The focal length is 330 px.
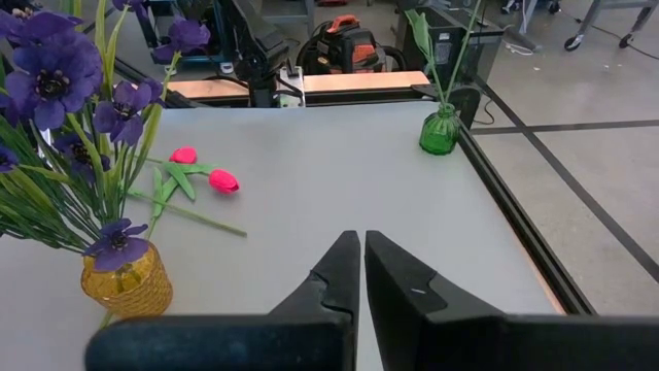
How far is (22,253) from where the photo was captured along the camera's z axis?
0.437 m

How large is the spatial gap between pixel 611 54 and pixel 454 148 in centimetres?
369.1

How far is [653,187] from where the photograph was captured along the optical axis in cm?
178.5

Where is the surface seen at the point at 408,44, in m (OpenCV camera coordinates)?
(0.523, -0.966, 2.239)

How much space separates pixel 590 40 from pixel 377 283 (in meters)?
4.459

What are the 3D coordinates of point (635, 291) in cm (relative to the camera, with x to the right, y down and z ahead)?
(123.8, 41.9, 133.7)

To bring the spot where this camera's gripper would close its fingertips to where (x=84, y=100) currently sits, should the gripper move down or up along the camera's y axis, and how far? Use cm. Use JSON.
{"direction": "up", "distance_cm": 6.0}

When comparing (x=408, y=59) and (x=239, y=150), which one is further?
(x=408, y=59)

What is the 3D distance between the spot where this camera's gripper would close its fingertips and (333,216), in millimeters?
380

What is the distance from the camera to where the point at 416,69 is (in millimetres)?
2218

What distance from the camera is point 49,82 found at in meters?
0.153

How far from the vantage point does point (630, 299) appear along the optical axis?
4.299 ft

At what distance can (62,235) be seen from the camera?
241mm

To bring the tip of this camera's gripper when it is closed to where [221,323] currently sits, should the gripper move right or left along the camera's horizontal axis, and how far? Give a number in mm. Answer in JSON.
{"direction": "left", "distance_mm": 22}

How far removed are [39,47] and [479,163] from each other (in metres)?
0.564

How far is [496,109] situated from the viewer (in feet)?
7.674

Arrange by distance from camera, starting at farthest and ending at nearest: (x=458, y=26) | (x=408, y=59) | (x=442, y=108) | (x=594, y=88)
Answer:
(x=594, y=88) → (x=408, y=59) → (x=458, y=26) → (x=442, y=108)

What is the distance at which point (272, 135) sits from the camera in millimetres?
623

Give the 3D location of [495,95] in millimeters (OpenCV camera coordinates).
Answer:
(1240, -695, 2486)

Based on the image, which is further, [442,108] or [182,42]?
[442,108]

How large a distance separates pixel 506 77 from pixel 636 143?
3.337ft

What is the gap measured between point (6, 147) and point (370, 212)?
398 mm

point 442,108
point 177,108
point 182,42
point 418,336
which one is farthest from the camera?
point 177,108

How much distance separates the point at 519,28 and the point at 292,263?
4.037m

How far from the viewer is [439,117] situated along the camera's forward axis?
576 mm

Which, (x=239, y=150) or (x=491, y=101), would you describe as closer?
(x=239, y=150)

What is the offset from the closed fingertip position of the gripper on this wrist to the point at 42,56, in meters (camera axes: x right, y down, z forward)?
(-0.142, -0.079, 0.041)
